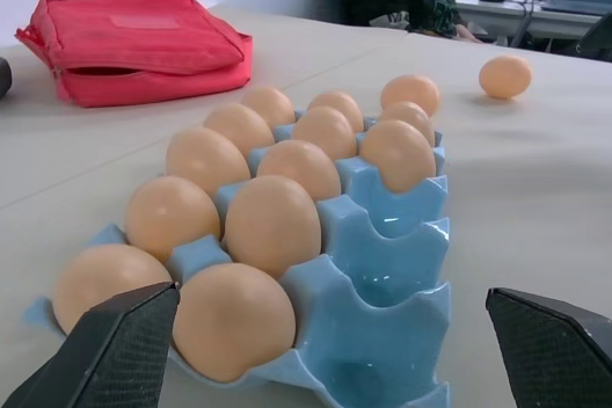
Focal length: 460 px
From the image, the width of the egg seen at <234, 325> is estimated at 4 centimetres.
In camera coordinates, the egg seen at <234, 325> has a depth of 13 centimetres.
